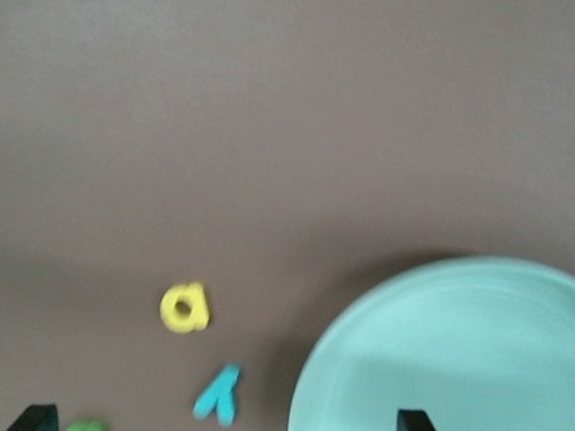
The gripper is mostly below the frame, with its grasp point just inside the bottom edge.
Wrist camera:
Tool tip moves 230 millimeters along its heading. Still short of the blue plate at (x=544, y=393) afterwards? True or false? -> False.
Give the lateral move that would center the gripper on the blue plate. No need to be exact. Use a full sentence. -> To line the gripper up with the blue plate, it needs to move 164 millimeters to the right.
